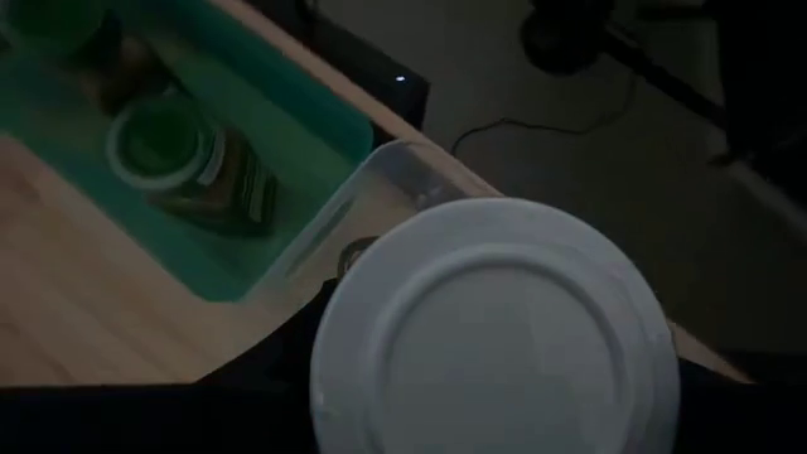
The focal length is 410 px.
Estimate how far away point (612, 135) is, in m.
1.274
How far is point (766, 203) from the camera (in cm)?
124.3
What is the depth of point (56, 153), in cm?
28.2
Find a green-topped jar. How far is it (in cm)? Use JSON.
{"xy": [180, 157], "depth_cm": 17.3}
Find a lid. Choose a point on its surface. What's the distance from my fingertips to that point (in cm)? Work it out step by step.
Where the fingertips would meet: pixel (445, 299), depth: about 10.9 cm
Lid: pixel (158, 140), depth: about 17.4 cm
Forward = object depth - fingertip depth = 17.4 - 10.9 = 6.5 cm
Right of the fingertips: about -11.6 cm
Down from the fingertips: about -5.6 cm
Total distance = sqrt(forward^2 + right^2 + down^2) = sqrt(6.5^2 + (-11.6)^2 + (-5.6)^2) = 14.4 cm
